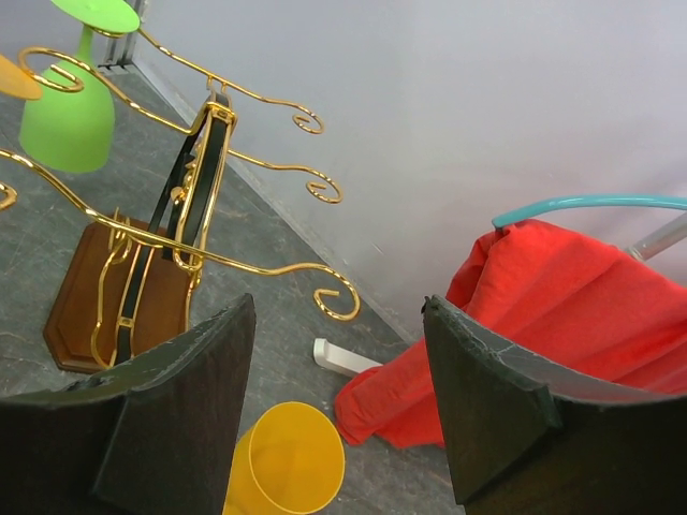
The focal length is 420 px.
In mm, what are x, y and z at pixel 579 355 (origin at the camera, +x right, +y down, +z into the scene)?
(242, 99, 426)

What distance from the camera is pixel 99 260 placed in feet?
1.62

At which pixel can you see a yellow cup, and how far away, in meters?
(288, 456), 0.389 meters

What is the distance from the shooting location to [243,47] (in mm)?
657

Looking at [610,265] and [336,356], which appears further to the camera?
[336,356]

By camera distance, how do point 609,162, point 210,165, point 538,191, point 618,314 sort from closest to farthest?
point 210,165
point 618,314
point 609,162
point 538,191

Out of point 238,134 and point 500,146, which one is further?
point 238,134

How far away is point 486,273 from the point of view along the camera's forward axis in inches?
14.28

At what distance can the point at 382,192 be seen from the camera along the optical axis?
0.64 meters

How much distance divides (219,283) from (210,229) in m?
0.10

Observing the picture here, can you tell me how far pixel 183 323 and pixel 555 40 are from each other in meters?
0.54

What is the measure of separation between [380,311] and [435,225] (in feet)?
0.62

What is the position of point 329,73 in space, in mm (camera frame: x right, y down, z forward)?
(-21, -268, 603)

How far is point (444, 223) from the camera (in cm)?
60.7

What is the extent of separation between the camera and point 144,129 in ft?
2.23

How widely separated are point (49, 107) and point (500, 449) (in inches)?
18.77

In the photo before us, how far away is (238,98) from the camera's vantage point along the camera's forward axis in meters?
0.70

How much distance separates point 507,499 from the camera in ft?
0.27
